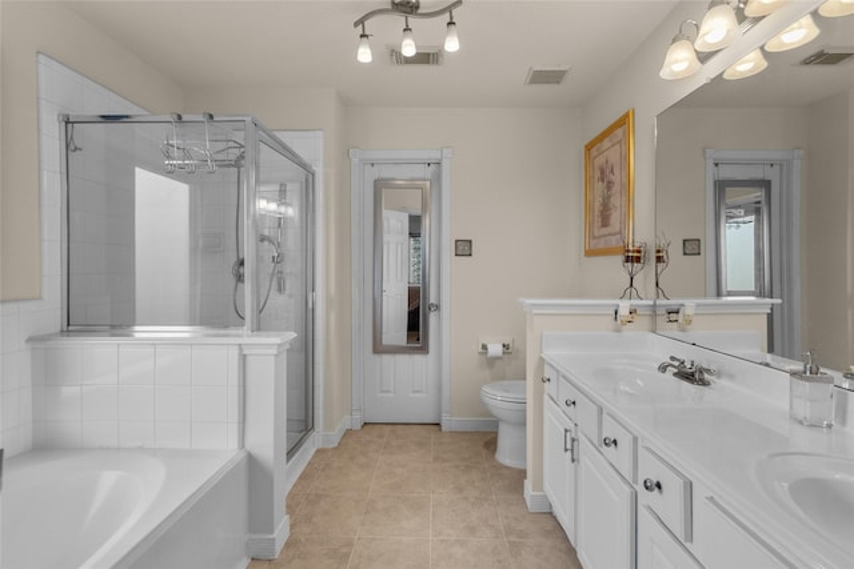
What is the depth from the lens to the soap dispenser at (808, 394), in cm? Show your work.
Edge pixels: (810, 352), (810, 426)
Real size across the line of sight ~ 20.4 cm
Size in the image = 426 - 352 = 74 px
Focal length ~ 430 px
Depth = focal length * real size / size in the image = 430 * 20.4 / 74 = 118.5 cm
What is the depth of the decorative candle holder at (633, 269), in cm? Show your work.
Edge pixels: (635, 243), (631, 299)
Real size across the line of sight ~ 31.1 cm
Size in the image = sqrt((635 - 631)**2 + (299 - 243)**2) = 56 px
Depth = focal length * real size / size in the image = 430 * 31.1 / 56 = 238.8 cm
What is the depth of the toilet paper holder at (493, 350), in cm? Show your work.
Edge pixels: (478, 347), (512, 347)
Real size across the line of sight ~ 27.0 cm
Size in the image = 512 - 478 = 34 px
Depth = focal length * real size / size in the image = 430 * 27.0 / 34 = 341.5 cm
